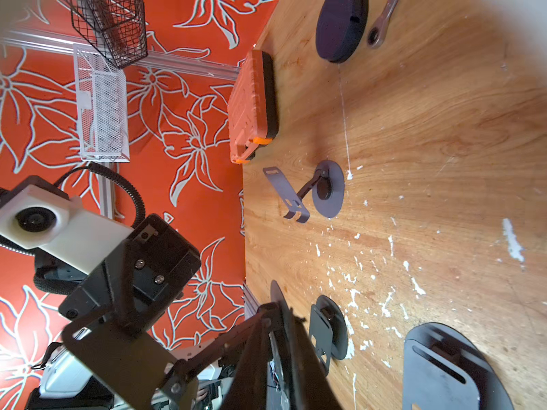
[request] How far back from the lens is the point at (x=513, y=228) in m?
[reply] 0.158m
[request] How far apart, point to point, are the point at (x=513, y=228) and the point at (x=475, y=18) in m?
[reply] 0.151m
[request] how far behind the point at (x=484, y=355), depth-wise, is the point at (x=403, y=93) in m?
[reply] 0.052m
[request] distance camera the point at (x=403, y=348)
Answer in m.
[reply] 0.246m
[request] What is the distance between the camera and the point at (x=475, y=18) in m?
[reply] 0.171m
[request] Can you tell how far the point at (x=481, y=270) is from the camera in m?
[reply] 0.177m
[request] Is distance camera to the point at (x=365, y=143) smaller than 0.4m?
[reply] yep
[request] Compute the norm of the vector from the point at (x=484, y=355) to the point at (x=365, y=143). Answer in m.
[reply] 0.214m
